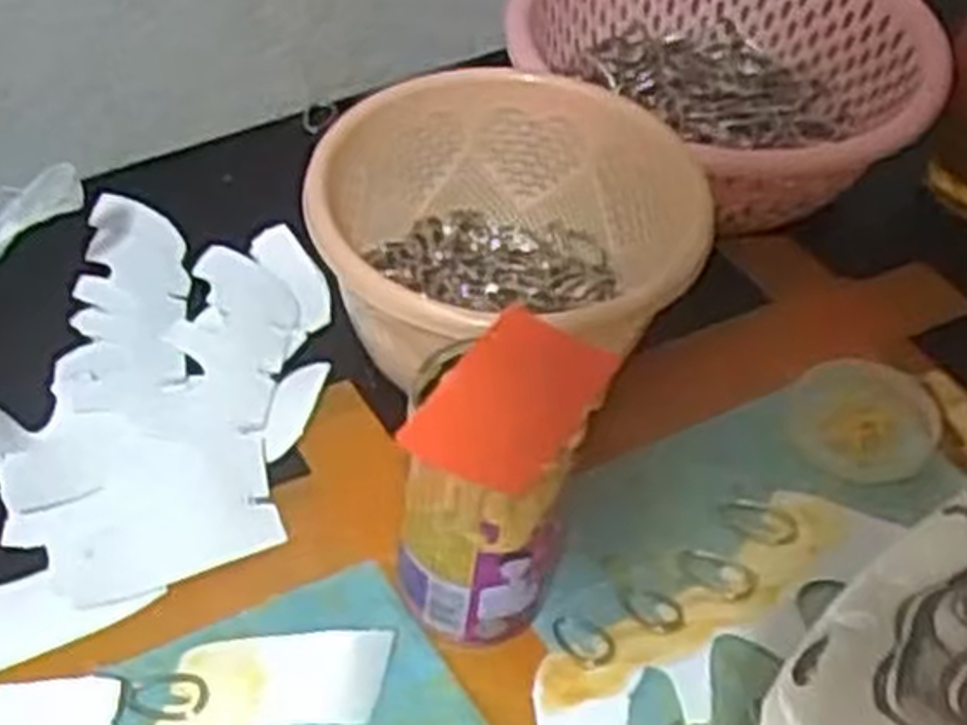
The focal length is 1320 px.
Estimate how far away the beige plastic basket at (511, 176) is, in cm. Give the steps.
Edges: (305, 227), (715, 227)
Actual span ~ 19.1 cm
Span in pixels = 715 - 305 = 410 px
Depth = focal length * actual span / span in pixels = 1320 * 19.1 / 410 = 61.5 cm
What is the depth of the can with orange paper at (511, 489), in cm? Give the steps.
Edges: (537, 315), (432, 631)
Actual span ~ 13.1 cm
Span in pixels = sqrt((537 - 432)**2 + (631 - 315)**2) = 333 px
Depth = focal length * actual span / span in pixels = 1320 * 13.1 / 333 = 51.9 cm
